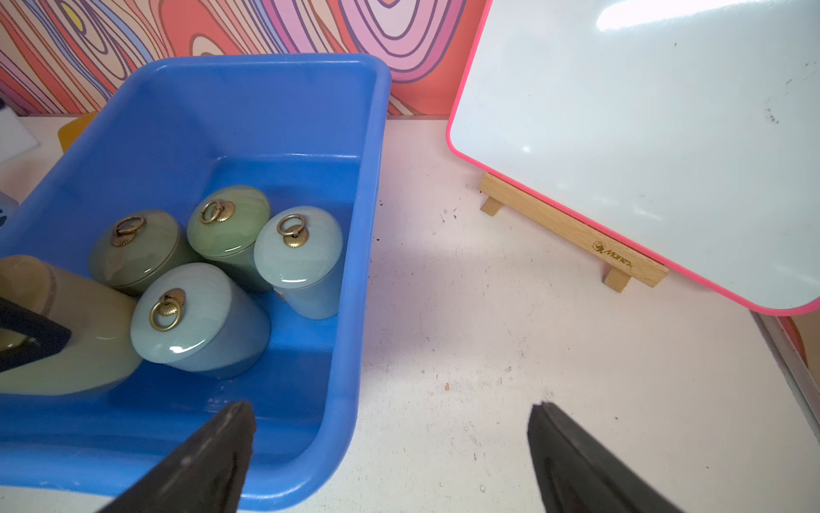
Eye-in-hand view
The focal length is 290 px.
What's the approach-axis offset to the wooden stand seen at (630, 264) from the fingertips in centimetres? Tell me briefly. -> Around 18.7cm to go.
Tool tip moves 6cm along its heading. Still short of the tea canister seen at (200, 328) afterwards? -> yes
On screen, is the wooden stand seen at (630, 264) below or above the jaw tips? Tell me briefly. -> In the image, the wooden stand seen at (630, 264) is above the jaw tips.
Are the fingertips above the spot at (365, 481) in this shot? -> Yes.
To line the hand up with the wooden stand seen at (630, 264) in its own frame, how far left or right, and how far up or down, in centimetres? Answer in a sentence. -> It's 22.6cm to the right and 4.4cm down in the gripper's frame.
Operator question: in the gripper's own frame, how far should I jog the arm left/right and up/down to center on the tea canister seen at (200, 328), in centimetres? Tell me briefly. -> The gripper should go 15.5cm to the left and 5.9cm down.
